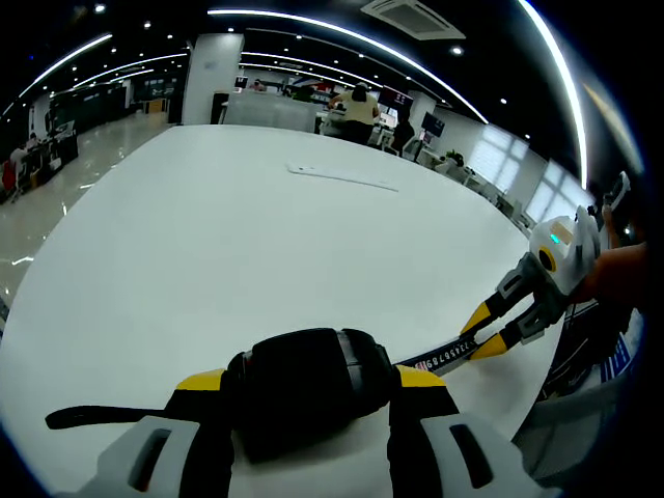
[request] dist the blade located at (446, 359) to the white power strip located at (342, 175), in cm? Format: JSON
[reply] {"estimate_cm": 40.7}
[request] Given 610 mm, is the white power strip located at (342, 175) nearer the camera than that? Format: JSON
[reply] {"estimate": true}
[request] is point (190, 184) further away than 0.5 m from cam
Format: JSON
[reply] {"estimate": false}
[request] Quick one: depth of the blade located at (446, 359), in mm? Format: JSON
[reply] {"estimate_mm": 170}
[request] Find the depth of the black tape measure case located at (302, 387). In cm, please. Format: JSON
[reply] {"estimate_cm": 7.6}
